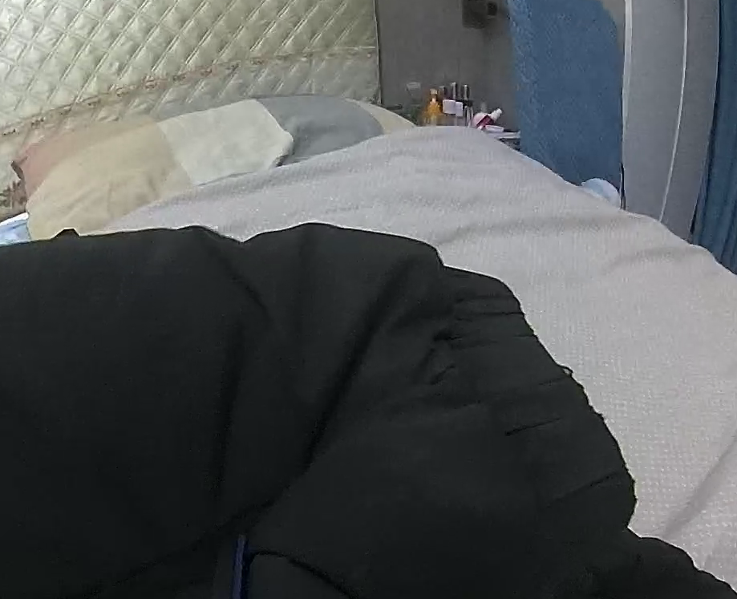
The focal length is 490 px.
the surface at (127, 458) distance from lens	10.7 cm
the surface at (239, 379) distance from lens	12.5 cm
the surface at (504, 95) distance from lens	127.7 cm
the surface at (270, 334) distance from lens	13.1 cm
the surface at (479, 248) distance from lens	46.6 cm
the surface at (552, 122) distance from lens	82.6 cm
